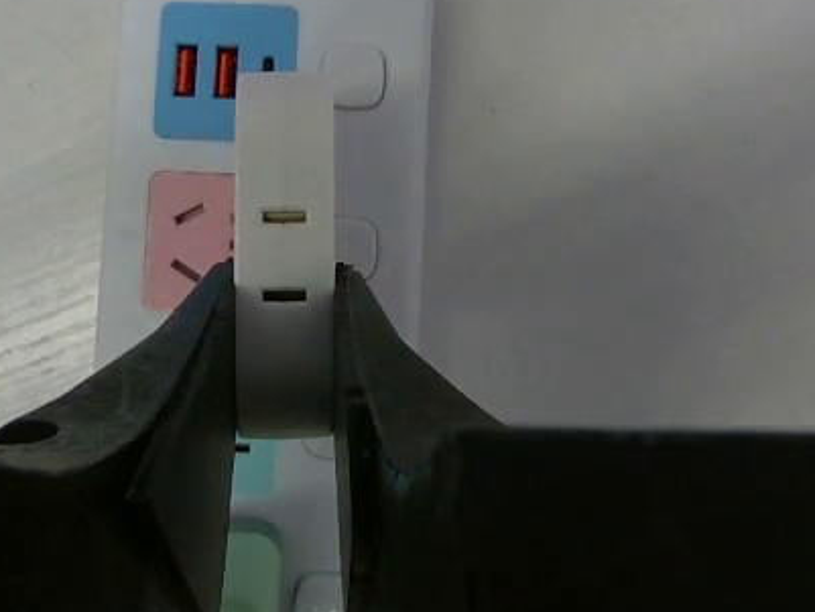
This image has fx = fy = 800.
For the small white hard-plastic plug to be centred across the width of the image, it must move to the right.
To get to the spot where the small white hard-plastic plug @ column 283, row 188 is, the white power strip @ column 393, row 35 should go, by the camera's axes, 2.4 cm to the left, 3.7 cm down and 5.9 cm back.
